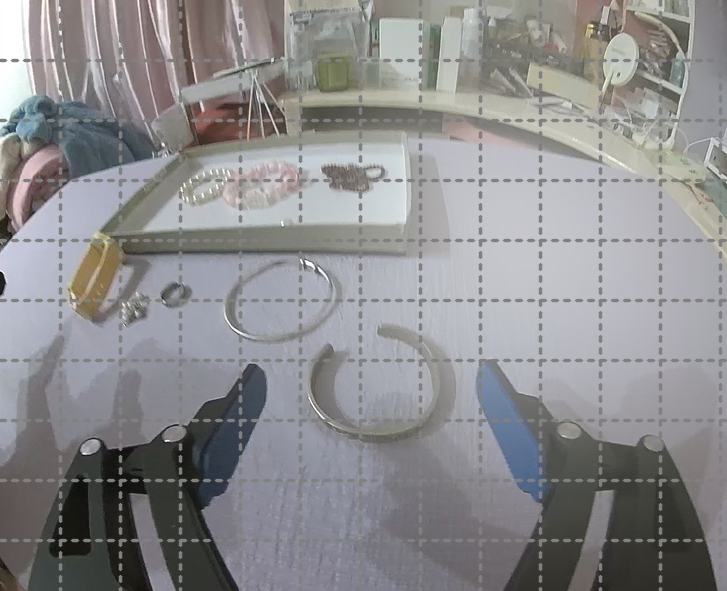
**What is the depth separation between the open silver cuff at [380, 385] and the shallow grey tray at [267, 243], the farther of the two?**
2.6 in.

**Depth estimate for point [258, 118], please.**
25.2 in.

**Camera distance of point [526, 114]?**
22.2 in.

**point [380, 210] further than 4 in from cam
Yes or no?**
Yes.

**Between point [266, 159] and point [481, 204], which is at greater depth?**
Point [266, 159].

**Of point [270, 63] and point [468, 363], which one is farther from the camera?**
Point [270, 63].

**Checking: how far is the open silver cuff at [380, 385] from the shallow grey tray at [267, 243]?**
5.2 in.

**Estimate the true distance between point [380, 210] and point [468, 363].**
6.2 in.

